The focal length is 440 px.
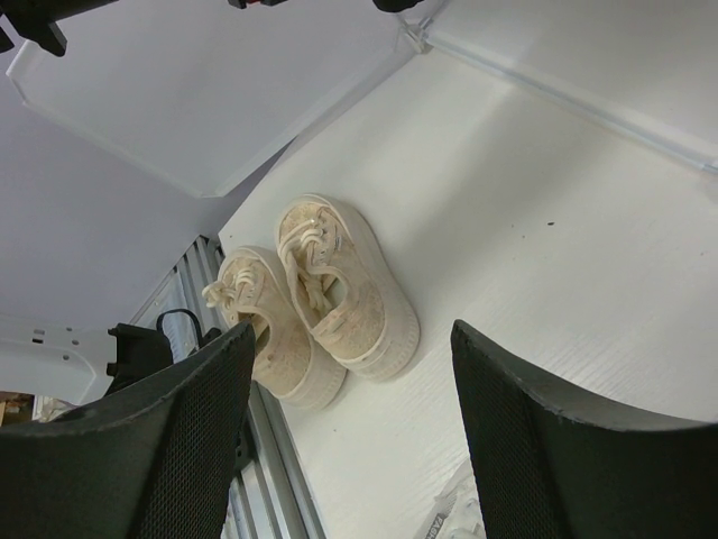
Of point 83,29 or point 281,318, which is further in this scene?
point 83,29

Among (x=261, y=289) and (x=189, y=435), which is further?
(x=261, y=289)

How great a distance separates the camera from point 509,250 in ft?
1.21

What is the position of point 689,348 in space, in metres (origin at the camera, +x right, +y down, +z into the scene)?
(0.203, 0.048, 0.265)

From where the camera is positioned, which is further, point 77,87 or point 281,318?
point 77,87

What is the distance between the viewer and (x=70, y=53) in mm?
489

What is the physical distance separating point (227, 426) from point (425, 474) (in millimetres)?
269

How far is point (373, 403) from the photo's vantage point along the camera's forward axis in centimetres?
39.7

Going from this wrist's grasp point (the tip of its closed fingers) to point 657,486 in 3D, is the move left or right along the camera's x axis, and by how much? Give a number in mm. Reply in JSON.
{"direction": "right", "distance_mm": 38}

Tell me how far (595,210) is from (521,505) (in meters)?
0.30

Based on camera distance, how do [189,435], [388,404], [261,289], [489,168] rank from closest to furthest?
[189,435] < [388,404] < [489,168] < [261,289]

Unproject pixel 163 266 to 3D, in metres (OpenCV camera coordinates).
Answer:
(-0.336, -0.007, 0.757)

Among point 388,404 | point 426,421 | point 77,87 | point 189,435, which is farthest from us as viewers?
point 77,87

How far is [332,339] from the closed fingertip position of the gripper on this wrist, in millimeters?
212

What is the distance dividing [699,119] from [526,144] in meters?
0.13

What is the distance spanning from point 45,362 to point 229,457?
35.1 centimetres

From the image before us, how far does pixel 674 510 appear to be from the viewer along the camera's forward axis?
0.05 metres

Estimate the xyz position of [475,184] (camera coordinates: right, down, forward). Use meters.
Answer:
(0.112, -0.082, 0.417)

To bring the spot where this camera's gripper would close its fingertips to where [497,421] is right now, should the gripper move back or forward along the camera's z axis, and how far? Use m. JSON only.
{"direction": "back", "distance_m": 0.050}

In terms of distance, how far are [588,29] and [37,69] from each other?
22.96 inches

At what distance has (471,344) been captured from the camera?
0.402 feet

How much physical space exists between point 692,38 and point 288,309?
0.40 metres

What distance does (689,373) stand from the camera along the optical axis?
0.26 metres

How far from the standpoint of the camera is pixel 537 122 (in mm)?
397

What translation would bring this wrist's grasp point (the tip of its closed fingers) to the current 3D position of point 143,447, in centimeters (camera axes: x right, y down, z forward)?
(-3.3, 0.8, -7.7)

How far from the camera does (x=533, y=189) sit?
1.230 ft

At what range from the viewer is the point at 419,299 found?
409 millimetres
